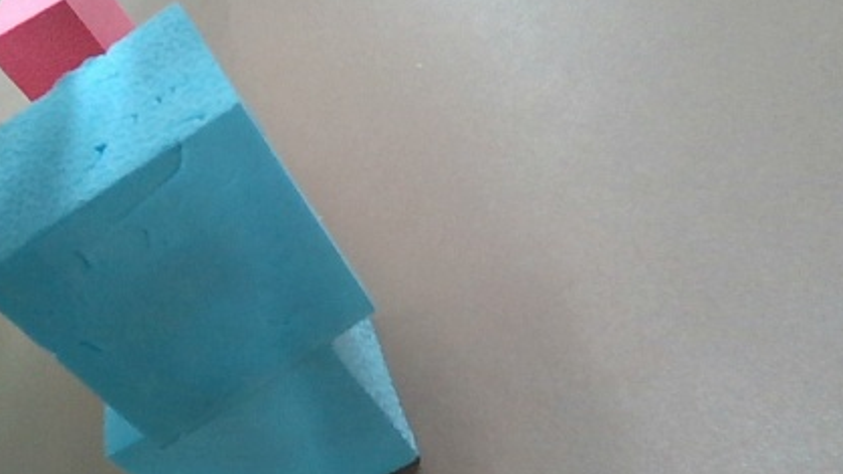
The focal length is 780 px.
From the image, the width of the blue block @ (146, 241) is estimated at 5.9 centimetres.
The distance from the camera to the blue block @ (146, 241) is 14.6 centimetres.
